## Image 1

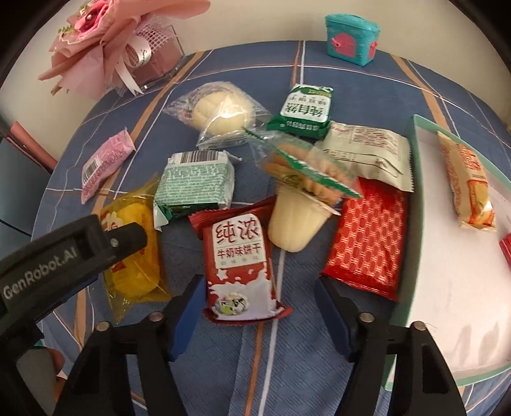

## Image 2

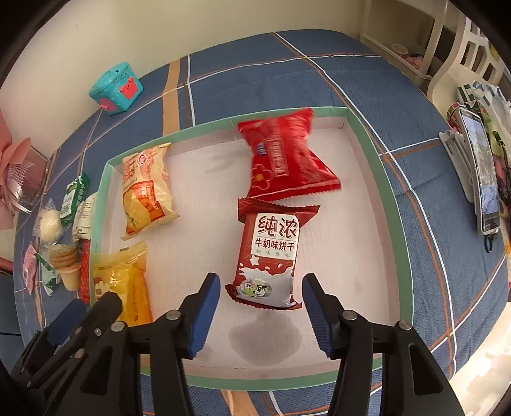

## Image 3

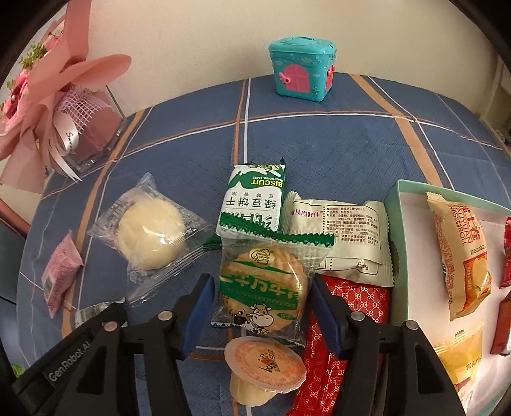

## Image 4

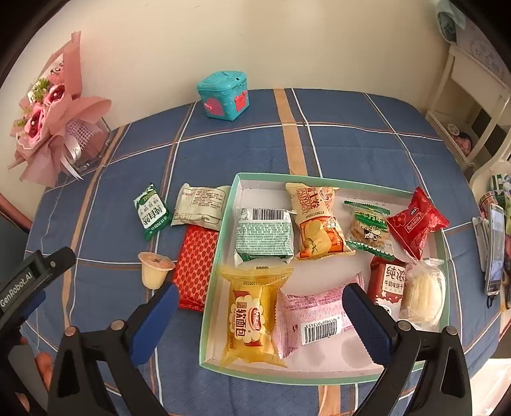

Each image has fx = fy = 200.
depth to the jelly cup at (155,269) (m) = 0.194
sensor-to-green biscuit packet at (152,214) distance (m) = 0.234
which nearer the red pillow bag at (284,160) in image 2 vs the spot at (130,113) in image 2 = red pillow bag at (284,160) in image 2
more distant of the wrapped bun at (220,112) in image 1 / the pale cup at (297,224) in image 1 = wrapped bun
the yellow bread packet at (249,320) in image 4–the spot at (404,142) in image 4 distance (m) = 0.407
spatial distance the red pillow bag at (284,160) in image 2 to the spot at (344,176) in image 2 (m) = 0.067
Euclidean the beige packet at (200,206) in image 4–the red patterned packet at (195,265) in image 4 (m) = 0.073
